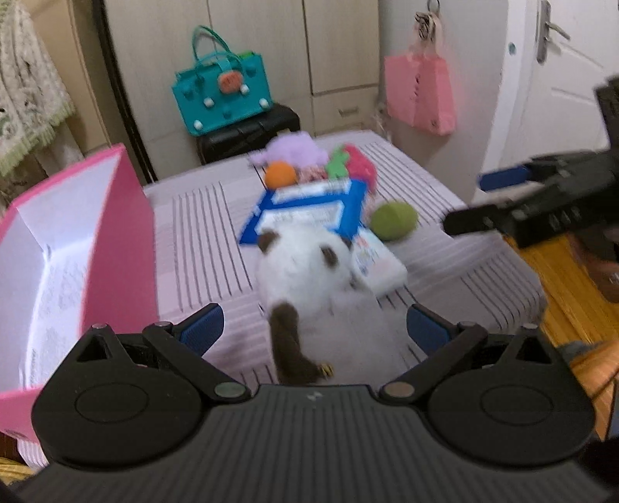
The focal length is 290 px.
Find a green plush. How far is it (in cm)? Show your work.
Position in the image: (394, 220)
Edge pixels: (378, 205), (408, 236)
Size in the image = sqrt((408 - 378)^2 + (236 - 205)^2) = 43 px
Real size ≈ 4.4 cm
Depth = focal length * real size / size in the image = 290 * 4.4 / 43 = 29.7 cm
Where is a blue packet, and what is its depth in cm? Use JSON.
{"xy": [305, 213], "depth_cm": 27.7}
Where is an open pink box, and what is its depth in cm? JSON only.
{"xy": [116, 240], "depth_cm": 19.2}
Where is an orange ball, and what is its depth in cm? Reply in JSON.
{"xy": [280, 174], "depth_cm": 33.5}
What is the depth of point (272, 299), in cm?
19.2
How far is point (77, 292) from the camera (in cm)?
25.1
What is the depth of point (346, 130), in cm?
128.3
